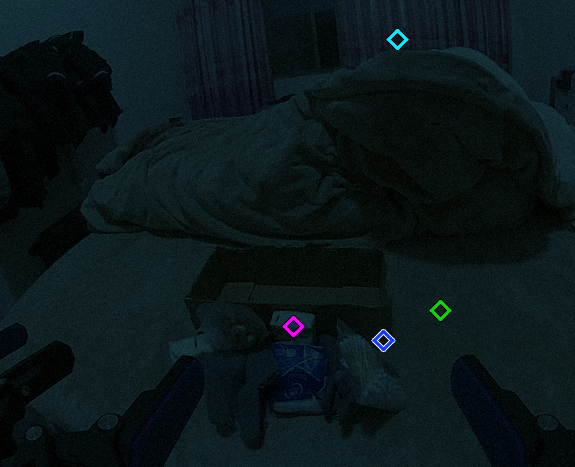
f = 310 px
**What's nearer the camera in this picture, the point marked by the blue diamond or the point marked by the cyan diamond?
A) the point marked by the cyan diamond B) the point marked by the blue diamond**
B)

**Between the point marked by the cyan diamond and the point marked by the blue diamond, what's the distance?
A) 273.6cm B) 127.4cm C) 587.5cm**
A)

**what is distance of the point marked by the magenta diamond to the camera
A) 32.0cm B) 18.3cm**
A)

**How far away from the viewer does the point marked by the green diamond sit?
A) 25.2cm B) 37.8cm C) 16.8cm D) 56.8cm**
B)

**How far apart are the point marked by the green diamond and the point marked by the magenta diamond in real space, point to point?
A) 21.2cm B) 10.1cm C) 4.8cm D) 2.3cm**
A)

